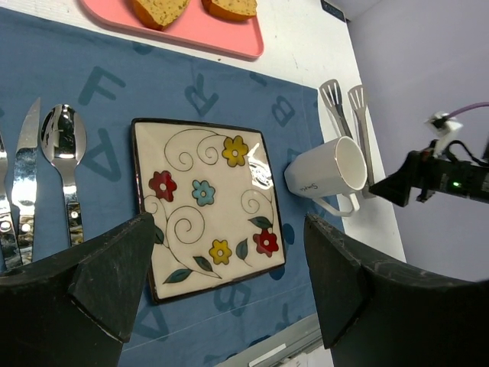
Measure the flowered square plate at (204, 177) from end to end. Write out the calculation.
True span ≈ 21.1 cm
Edge pixels: (197, 122), (219, 285)
Span in the image = sqrt((219 - 197)^2 + (285 - 122)^2) = 164 px
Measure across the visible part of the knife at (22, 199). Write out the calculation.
True span ≈ 13.6 cm
Edge pixels: (20, 251), (28, 112)
Span in the image = sqrt((28 - 20)^2 + (251 - 112)^2) = 139 px
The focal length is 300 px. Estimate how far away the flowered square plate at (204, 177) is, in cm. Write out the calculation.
Depth = focal length * true span / span in the image = 300 * 21.1 / 164 = 38.6 cm
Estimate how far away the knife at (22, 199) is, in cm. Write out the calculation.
Depth = focal length * true span / span in the image = 300 * 13.6 / 139 = 29.4 cm
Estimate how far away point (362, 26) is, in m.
0.85
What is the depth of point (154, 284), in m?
0.32
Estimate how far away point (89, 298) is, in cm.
8.3
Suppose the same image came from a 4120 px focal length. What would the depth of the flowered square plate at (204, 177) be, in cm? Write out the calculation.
Depth = focal length * true span / span in the image = 4120 * 21.1 / 164 = 530.1 cm
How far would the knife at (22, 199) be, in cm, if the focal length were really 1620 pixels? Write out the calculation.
Depth = focal length * true span / span in the image = 1620 * 13.6 / 139 = 158.5 cm
